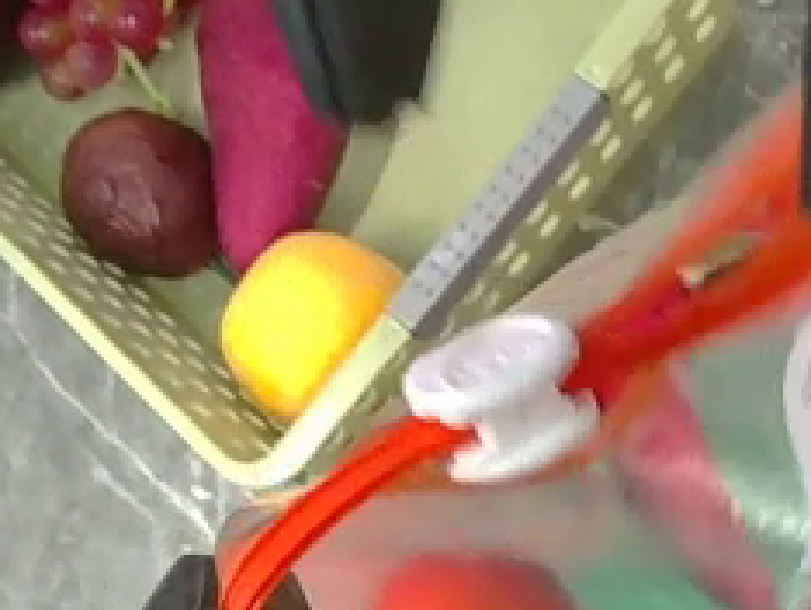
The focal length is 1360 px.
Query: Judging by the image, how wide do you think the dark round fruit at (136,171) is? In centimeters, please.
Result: 5.1 centimeters
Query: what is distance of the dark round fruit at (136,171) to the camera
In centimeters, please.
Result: 45.3 centimeters
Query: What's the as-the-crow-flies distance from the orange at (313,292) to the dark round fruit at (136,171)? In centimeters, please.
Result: 8.5 centimeters
